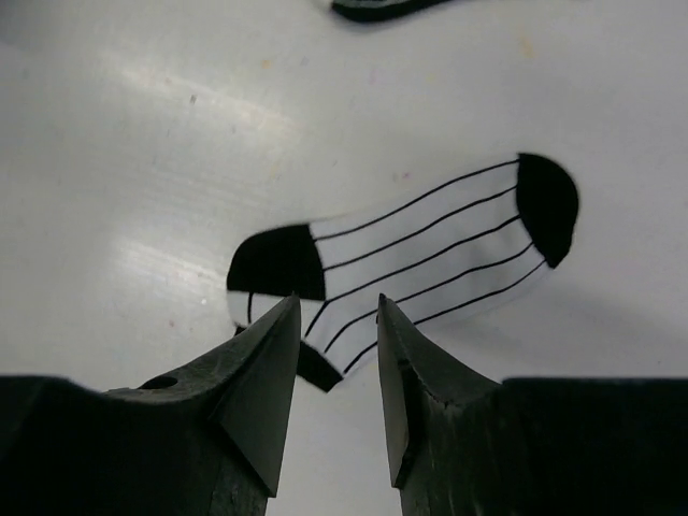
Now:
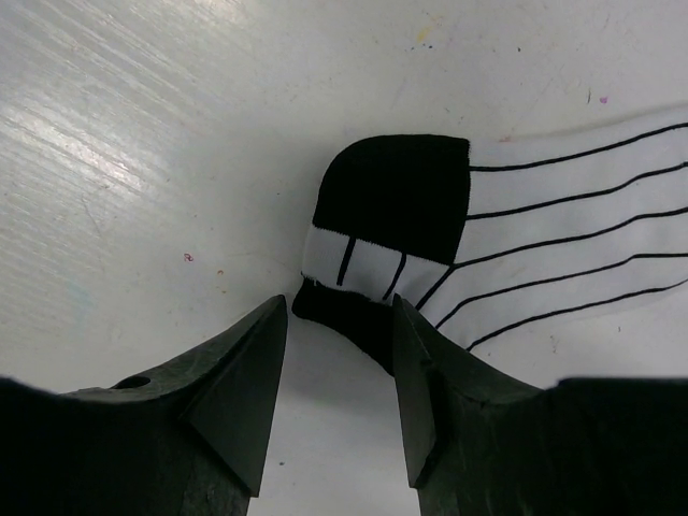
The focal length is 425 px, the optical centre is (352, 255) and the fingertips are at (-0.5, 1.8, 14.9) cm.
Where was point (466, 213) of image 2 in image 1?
[322, 267]
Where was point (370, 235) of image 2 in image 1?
[263, 290]
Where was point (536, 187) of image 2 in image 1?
[369, 240]
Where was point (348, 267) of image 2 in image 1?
[252, 311]
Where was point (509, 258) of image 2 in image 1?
[366, 289]
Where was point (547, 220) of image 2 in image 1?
[385, 259]
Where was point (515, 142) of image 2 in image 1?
[341, 217]
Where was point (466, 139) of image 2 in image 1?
[305, 224]
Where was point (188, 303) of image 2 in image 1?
[175, 352]
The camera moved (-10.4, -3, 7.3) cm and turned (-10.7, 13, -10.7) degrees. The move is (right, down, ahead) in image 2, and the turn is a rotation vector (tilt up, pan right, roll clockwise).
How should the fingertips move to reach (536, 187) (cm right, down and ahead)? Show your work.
In image 1: (369, 240)
Lens distortion: small
With the camera's turn undone = (369, 240) rotated by (10.7, -13, 10.7) degrees = (281, 153)
Disparity in x = 281 − 536 = -255 px
Pixels from centre = 281 − 352 = -71 px
Depth = (focal length × move right − pixels from centre × move ahead) ÷ disparity = (425 × (-10.4) − (-71) × 7.3) ÷ (-255) = (-4420 − (-518.3)) ÷ (-255) = -3901.7 ÷ (-255) = 15.3 cm
Right of the camera = (x − centre x) × depth ÷ focal length = (536 − 352) × 15.3 ÷ 425 = 6.6 cm
Down from the camera = (y − centre y) × depth ÷ focal length = (187 − 255) × 15.3 ÷ 425 = -2.4 cm
From the fingertips = (right, down, depth) − fingertips = (6.6, -2.4, 15.3) − (-0.5, 1.8, 14.9) = (7.1, -4.2, 0.4) cm
Would closing now pinch that exact spot? no
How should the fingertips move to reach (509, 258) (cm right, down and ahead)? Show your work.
In image 1: (366, 289)
Lens distortion: small
With the camera's turn undone = (366, 289) rotated by (10.7, -13, 10.7) degrees = (270, 202)
Disparity in x = 270 − 509 = -239 px
Pixels from centre = 270 − 352 = -82 px
Depth = (focal length × move right − pixels from centre × move ahead) ÷ disparity = (425 × (-10.4) − (-82) × 7.3) ÷ (-239) = (-4420 − (-598.6)) ÷ (-239) = -3821.4 ÷ (-239) = 16.0 cm
Right of the camera = (x − centre x) × depth ÷ focal length = (509 − 352) × 16.0 ÷ 425 = 5.9 cm
Down from the camera = (y − centre y) × depth ÷ focal length = (258 − 255) × 16.0 ÷ 425 = 0.1 cm
From the fingertips = (right, down, depth) − fingertips = (5.9, 0.1, 16.0) − (-0.5, 1.8, 14.9) = (6.4, -1.7, 1.1) cm
Would closing now pinch that exact spot? no
